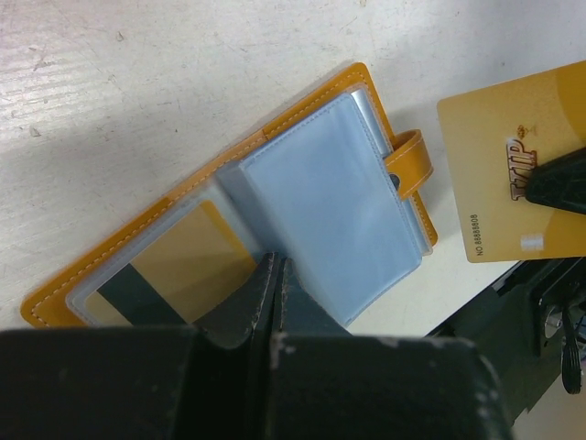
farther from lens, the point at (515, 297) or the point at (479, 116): The point at (515, 297)
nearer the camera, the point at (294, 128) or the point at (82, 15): The point at (82, 15)
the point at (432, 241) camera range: 20.6cm
